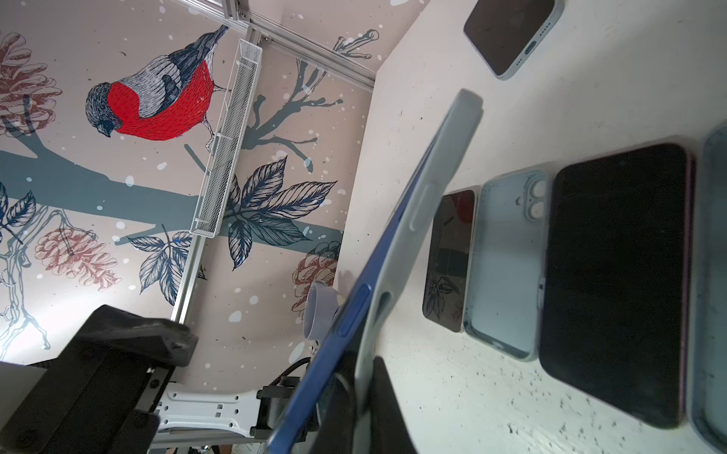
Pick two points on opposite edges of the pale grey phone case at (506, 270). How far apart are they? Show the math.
Physical span ≈ 15.3 cm
Endpoints: (498, 349), (517, 173)
Span in pixels = √((517 - 498)² + (349 - 173)²) = 177 px
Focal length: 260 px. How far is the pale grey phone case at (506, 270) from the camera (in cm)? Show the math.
Distance from the camera = focal length × physical span / span in pixels = 260 × 15.3 / 177 = 22.5 cm
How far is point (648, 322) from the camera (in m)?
0.142
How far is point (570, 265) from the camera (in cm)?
18.4
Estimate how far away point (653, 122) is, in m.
0.163
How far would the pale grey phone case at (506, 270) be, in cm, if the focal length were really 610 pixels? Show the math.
Distance from the camera = focal length × physical span / span in pixels = 610 × 15.3 / 177 = 52.7 cm
